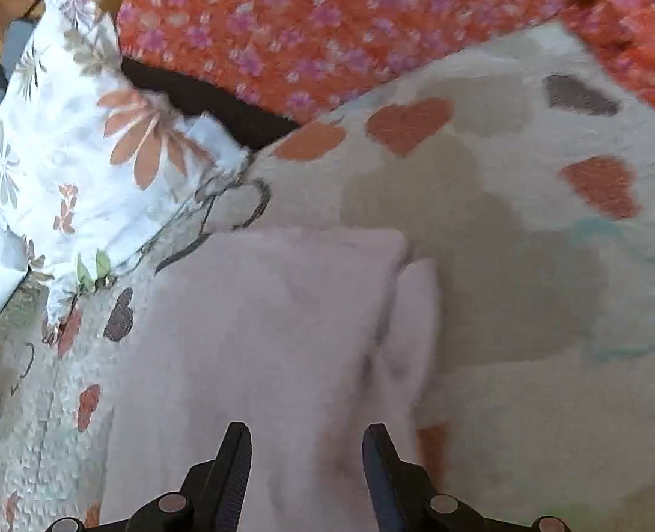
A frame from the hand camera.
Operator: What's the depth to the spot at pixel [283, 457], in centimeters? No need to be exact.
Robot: 16 centimeters.
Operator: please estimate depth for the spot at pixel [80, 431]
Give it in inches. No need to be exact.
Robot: 13 inches.
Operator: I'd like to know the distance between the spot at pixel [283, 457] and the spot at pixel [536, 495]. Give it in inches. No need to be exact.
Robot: 5 inches.
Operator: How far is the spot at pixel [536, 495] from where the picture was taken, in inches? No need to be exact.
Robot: 5 inches.
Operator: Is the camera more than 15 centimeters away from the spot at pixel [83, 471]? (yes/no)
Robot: Yes.
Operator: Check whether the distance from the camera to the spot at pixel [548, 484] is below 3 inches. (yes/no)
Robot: No.
